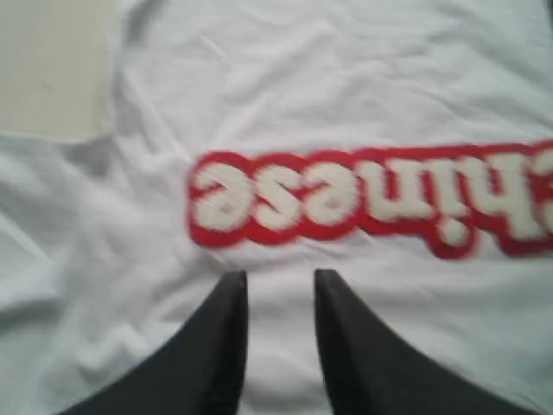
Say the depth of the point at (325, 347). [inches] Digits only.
4.1
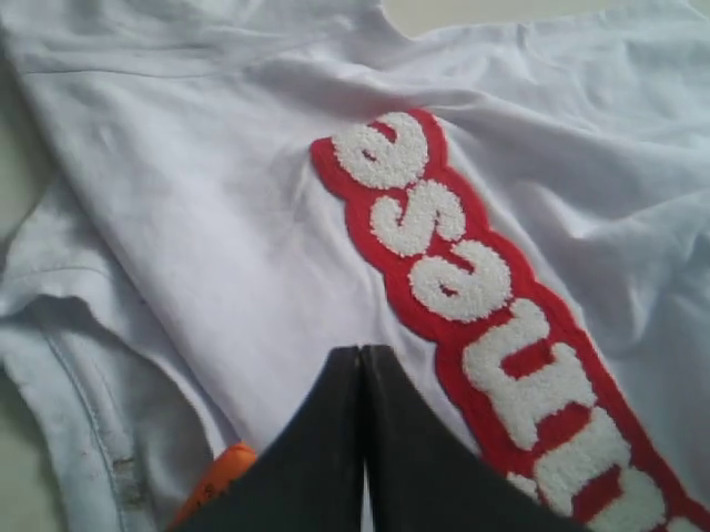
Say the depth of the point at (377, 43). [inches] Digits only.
12.2
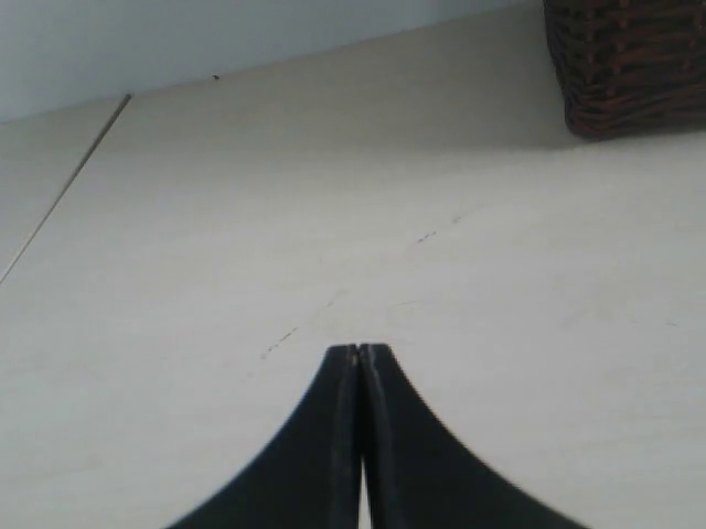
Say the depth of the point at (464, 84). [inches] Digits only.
20.2
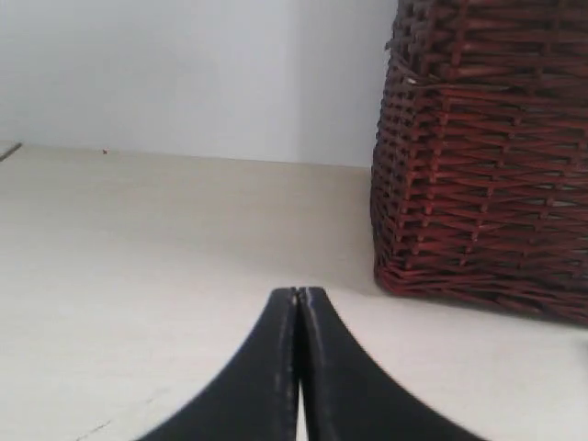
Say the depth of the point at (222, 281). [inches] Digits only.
16.8
